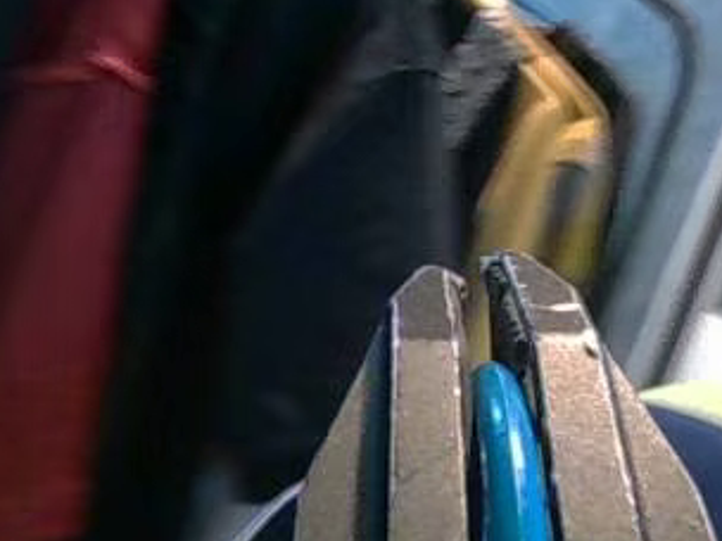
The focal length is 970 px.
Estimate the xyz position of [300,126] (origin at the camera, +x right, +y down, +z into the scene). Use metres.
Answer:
(-0.029, -0.070, 0.463)

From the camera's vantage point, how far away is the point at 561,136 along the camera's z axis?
0.626 metres

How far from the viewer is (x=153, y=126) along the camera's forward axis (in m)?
0.457

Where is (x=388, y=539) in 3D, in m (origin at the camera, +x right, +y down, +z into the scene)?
(0.002, 0.020, 0.073)

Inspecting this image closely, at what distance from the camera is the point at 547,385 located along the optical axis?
8.3 centimetres

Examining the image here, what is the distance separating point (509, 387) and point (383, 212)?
14.56 inches

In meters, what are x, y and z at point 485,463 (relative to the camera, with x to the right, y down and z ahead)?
(0.010, 0.015, 0.077)

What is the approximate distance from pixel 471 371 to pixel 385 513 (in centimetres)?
1.7

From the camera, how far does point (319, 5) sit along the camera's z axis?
1.528 ft

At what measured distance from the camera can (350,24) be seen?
46.4cm

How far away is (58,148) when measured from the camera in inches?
16.93

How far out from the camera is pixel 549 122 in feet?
2.006

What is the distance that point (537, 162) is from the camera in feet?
1.992

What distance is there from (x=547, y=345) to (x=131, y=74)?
0.372 meters

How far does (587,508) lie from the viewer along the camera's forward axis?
0.239ft

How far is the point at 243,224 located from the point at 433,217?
0.089 metres
